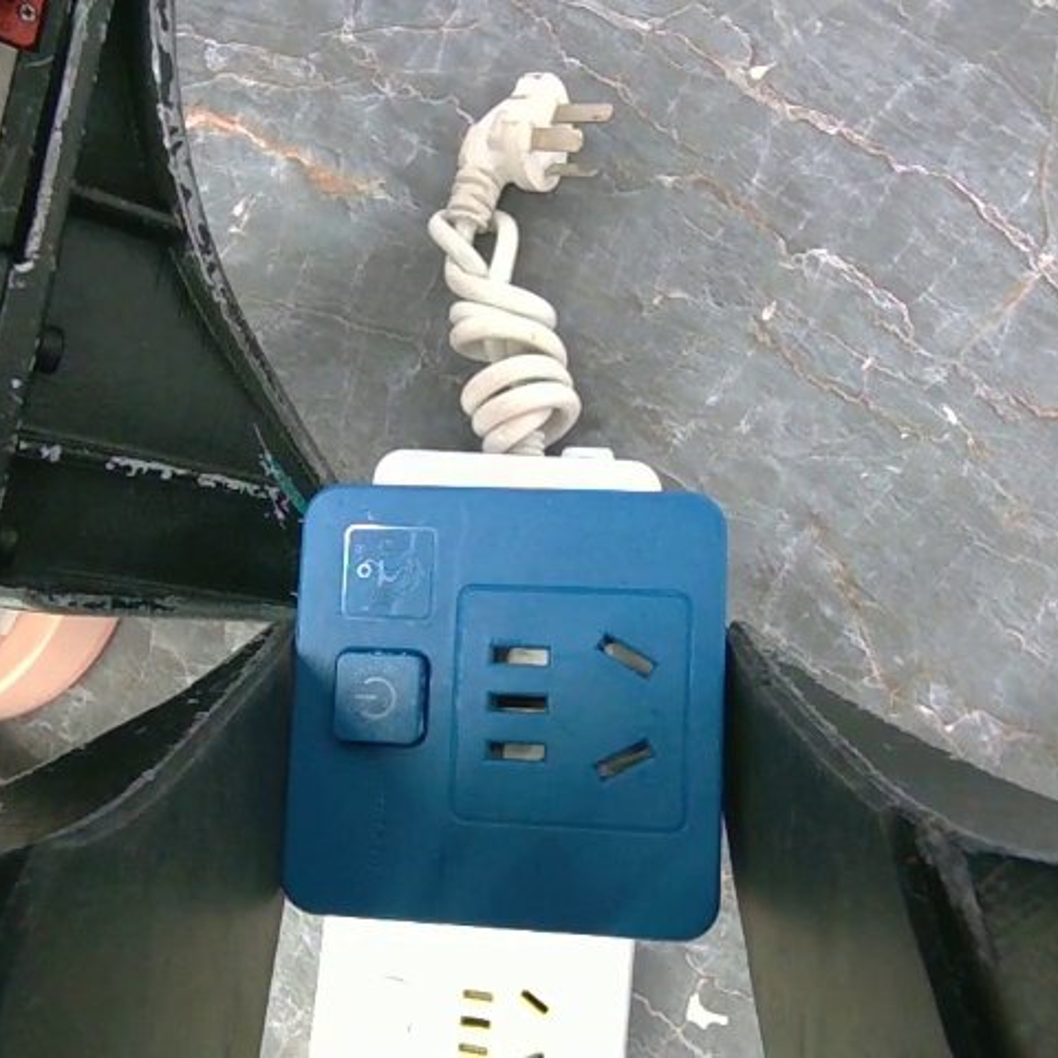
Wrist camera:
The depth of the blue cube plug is 12.6 cm.
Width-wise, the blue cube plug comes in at 5.7 cm.
